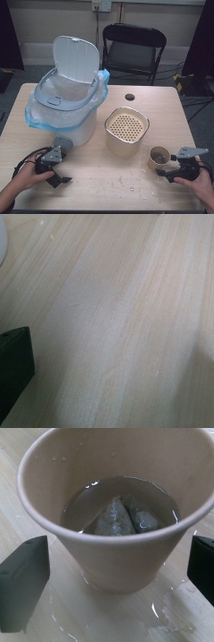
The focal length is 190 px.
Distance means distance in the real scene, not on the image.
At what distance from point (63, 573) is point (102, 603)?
35 millimetres

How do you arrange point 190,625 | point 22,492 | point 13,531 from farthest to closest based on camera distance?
point 13,531 → point 190,625 → point 22,492

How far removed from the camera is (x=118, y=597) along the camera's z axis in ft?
0.410

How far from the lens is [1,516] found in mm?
171

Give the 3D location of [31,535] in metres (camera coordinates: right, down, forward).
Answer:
(-0.062, 0.000, 0.158)

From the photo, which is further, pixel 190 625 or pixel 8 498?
pixel 8 498

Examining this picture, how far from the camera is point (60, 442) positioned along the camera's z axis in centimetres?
9.0

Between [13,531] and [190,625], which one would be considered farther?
[13,531]

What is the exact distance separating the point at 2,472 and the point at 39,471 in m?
0.156

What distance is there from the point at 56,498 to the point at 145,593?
0.264ft

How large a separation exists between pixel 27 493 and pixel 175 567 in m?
0.106

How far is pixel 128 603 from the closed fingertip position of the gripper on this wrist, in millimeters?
37

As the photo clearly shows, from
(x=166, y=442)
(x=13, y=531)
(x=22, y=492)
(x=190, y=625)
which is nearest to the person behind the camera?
(x=22, y=492)

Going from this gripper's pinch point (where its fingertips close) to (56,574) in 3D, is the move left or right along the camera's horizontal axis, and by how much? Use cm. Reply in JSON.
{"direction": "left", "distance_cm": 4.2}

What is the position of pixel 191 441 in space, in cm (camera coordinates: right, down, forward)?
(3.5, -3.9, 8.2)

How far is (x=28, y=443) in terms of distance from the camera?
235 mm

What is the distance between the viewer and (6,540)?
15.6cm

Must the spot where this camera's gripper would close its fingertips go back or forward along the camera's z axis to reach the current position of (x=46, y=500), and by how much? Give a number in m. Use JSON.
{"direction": "back", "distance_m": 0.023}

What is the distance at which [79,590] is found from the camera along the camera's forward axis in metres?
0.130

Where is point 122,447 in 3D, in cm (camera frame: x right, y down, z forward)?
(0.8, -4.6, 10.1)

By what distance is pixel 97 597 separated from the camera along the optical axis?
0.415 ft

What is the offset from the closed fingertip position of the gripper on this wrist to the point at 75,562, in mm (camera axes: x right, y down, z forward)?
(-29, 12, 29)

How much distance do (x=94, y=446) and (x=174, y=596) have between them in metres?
0.100

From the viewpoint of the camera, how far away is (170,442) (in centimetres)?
9.0

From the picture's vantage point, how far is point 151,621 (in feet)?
0.381

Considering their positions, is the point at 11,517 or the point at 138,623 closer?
the point at 138,623

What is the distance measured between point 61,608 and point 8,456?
0.193 metres
